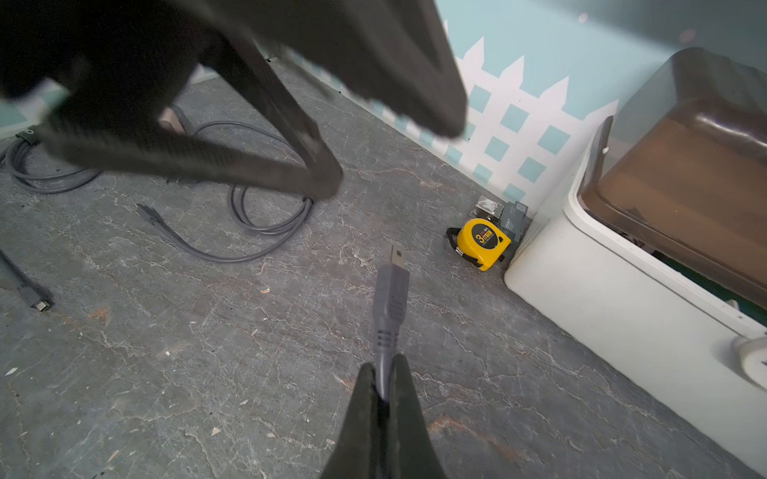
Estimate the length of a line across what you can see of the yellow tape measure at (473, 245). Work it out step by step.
Actual span ≈ 6.0 cm
Edges: (463, 258), (493, 224)
Span in the image = √((493 - 463)² + (258 - 224)²) = 45 px
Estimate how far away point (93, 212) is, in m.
0.300
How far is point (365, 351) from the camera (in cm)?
26.1
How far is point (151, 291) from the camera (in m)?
0.261
